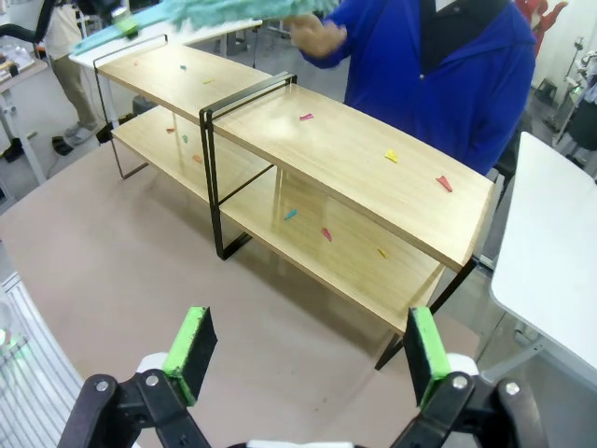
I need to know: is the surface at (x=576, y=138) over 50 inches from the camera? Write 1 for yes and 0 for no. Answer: 1
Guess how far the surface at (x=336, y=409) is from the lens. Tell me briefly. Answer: Roughly 21.2 inches.
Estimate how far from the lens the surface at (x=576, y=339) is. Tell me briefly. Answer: About 25.9 inches from the camera.
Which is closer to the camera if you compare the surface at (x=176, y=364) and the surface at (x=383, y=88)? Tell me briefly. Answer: The surface at (x=176, y=364), it seems.
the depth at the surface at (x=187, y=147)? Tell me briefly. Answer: Approximately 28.2 inches.
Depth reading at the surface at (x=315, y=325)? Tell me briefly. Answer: Somewhere near 25.5 inches.
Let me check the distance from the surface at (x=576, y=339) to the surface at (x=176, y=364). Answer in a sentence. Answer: It comes to 39.5 inches.
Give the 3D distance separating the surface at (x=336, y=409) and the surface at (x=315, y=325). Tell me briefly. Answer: Around 6.8 inches, point to point.
